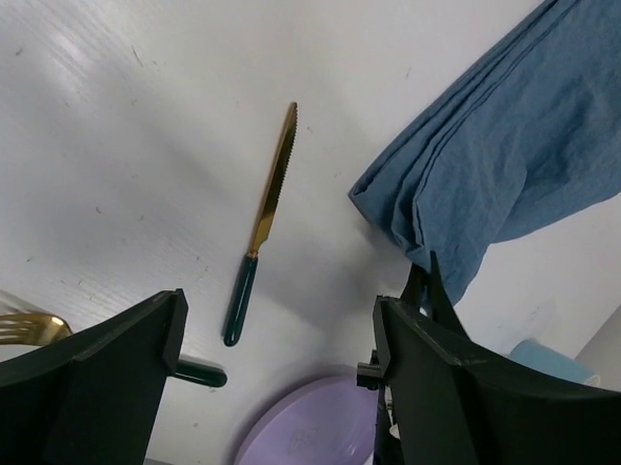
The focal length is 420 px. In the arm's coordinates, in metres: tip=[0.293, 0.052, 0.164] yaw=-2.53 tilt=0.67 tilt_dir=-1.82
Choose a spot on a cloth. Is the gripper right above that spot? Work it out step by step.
Cloth: at (523, 144)
Spot straight below the gripper: (163, 190)
Offset right in the image ≈ 0.352 m
Offset up in the image ≈ -0.001 m
Image right, in the arm's axes = (cos(yaw), sin(yaw)) = (cos(-2.53), sin(-2.53)) = (-0.819, -0.574)
Image up, in the arm's axes = (-sin(yaw), cos(yaw)) = (0.574, -0.819)
Move = offset right × image right + offset up × image up = 0.352 × (-0.819, -0.574) + (-0.001) × (0.574, -0.819) = (-0.289, -0.201) m
Target = tip + move = (0.293, 0.052) + (-0.289, -0.201) = (0.004, -0.149) m
Length of the move = √((-0.289)² + (-0.201)²) = 0.352 m
Lined up (within 0.02 m)? 0.352 ≥ 0.02, so no
